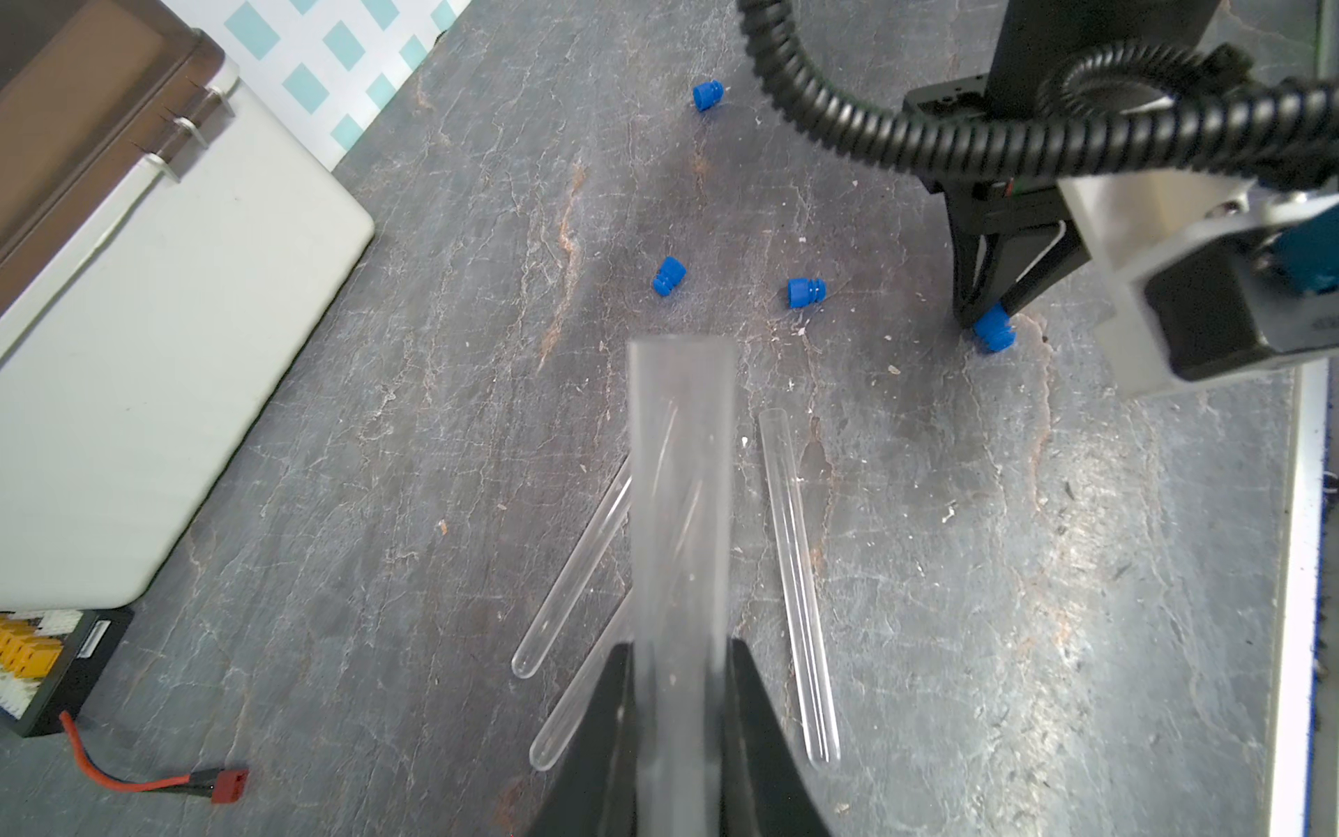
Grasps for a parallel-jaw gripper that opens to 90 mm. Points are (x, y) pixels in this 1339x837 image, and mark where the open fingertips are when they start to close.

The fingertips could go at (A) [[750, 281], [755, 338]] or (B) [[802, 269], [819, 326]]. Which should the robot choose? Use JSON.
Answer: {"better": "B", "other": "misses"}

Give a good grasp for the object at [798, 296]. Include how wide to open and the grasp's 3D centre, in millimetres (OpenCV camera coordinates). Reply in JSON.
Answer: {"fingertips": [[796, 274], [815, 321]], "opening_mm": 34, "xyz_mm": [76, -61, 280]}

